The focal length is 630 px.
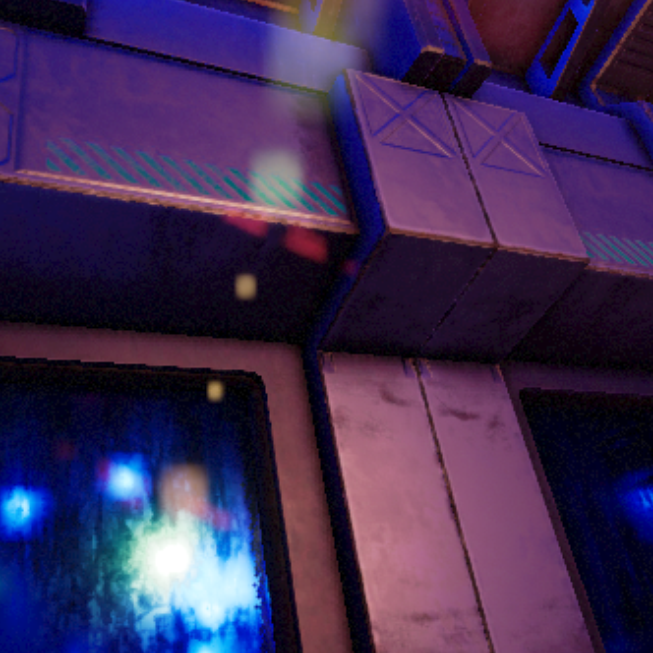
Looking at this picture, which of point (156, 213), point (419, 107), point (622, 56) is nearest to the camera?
point (156, 213)

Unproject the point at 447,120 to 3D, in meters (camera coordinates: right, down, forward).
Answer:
(0.44, -0.78, 2.53)

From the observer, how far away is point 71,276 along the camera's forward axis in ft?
6.36

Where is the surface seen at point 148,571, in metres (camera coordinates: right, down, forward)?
(-0.59, 0.81, 1.99)

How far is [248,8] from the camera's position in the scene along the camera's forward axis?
2834 mm

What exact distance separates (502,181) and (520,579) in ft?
4.69

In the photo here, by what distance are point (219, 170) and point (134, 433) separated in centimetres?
97

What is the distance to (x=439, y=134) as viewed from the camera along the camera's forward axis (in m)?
2.45

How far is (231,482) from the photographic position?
2.28 m

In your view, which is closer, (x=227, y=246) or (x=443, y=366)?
(x=227, y=246)

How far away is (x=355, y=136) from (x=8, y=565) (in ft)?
6.00

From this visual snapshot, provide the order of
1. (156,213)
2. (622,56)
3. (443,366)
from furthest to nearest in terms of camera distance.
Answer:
(622,56)
(443,366)
(156,213)

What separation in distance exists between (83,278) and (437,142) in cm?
137

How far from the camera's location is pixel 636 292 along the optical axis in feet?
9.61

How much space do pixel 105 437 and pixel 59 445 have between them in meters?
0.16

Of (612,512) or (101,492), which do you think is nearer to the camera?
(101,492)

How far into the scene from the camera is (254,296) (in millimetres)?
2254

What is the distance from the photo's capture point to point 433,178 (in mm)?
2300

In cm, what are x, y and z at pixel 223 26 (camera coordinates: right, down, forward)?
(-41, -114, 240)

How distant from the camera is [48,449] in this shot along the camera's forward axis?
2.01m

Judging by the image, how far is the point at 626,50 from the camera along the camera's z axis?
144 inches

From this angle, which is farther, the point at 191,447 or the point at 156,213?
the point at 191,447

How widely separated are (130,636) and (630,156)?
10.1 feet
